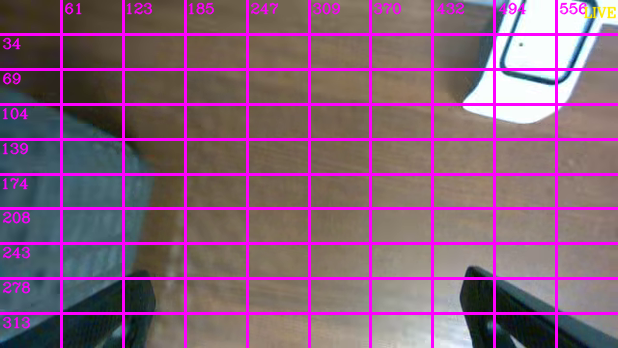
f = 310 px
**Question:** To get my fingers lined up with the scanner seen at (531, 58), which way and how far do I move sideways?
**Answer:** Right by 22.5 cm.

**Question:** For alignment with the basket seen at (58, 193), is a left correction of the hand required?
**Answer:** Yes.

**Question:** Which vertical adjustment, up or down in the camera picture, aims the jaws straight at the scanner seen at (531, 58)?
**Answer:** Up.

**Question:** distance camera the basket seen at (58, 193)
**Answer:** 24.4 cm.

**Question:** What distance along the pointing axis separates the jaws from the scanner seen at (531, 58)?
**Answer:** 26.6 cm.

